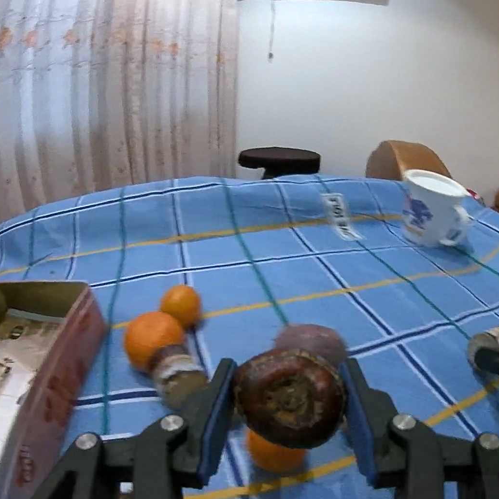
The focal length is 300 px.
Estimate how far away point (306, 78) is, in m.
1.966
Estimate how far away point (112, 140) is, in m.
1.045
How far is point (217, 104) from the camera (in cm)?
187.4
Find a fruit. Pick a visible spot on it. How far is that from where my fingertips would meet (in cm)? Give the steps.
Where the fingertips would meet: at (287, 368), depth ~ 13.1 cm
Fruit: at (313, 342), depth ~ 17.3 cm
Forward = object depth - fingertip depth = 17.3 - 13.1 = 4.2 cm
Right of the fingertips ~ 1.5 cm
Down from the fingertips ~ -0.5 cm
Distance = sqrt(forward**2 + right**2 + down**2) = sqrt(4.2**2 + 1.5**2 + (-0.5)**2) = 4.5 cm
